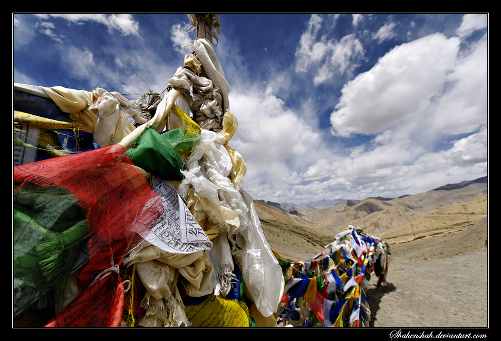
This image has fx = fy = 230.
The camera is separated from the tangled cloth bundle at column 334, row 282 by 3.908 meters.
